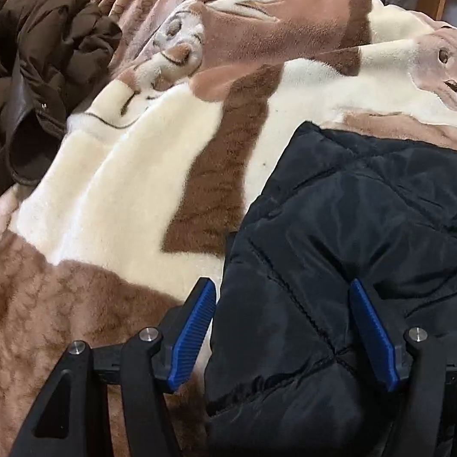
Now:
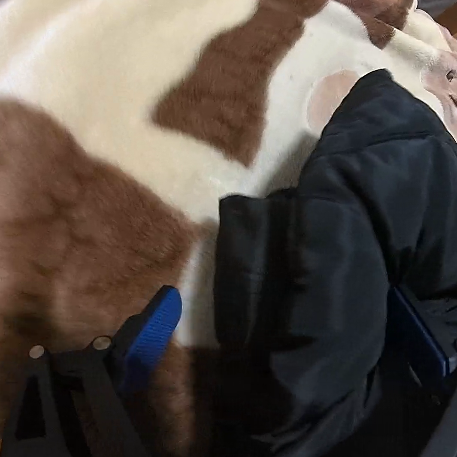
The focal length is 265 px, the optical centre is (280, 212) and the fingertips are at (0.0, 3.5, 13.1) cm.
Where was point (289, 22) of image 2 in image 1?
[253, 111]
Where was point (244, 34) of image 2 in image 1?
[217, 145]
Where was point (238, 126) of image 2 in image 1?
[223, 230]
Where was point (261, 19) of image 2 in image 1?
[228, 123]
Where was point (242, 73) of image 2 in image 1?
[220, 184]
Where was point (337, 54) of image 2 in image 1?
[307, 113]
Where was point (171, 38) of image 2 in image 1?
[162, 179]
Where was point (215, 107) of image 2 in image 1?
[203, 222]
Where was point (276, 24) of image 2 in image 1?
[241, 121]
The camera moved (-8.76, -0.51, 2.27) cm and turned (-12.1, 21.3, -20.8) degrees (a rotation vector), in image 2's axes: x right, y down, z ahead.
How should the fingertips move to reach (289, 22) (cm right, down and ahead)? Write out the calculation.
Same point in image 1: (253, 111)
Lens distortion: noticeable, but triangulation still works here
Corrected for the turn = (253, 111) rotated by (12.1, -21.3, 20.8) degrees = (197, 3)
Parallax in x = 197 − 289 = -92 px
Pixels from centre = 197 − 280 = -83 px
Depth = (focal length × move right − pixels from centre × move ahead) / parallax = (265 × (-8.76) − (-83) × 2.27) / (-92) = (-2321.4 − (-188.41)) / (-92) = -2132.99 / (-92) = 23.2 cm
Right of the camera ≈ 0.9 cm
Down from the camera ≈ -20.5 cm
Offset = (right, down, depth) − fingertips = (0.9, -20.5, 23.2) − (0.0, 3.5, 13.1) = (0.9, -24.0, 10.1) cm
Would the fingertips close on that exact spot? no
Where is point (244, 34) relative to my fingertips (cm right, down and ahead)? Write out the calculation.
Same point in image 1: (217, 145)
Lens distortion: noticeable, but triangulation still works here
Corrected for the turn = (217, 145) rotated by (12.1, -21.3, 20.8) degrees = (136, 19)
Parallax in x = 136 − 244 = -108 px
Pixels from centre = 136 − 280 = -144 px
Depth = (focal length × move right − pixels from centre × move ahead) / parallax = (265 × (-8.76) − (-144) × 2.27) / (-108) = (-2321.4 − (-326.88)) / (-108) = -1994.52 / (-108) = 18.5 cm
Right of the camera ≈ -3.0 cm
Down from the camera ≈ -15.1 cm
Offset = (right, down, depth) − fingertips = (-3.0, -15.1, 18.5) − (0.0, 3.5, 13.1) = (-3.0, -18.6, 5.4) cm
Would the fingertips close on that exact spot? no
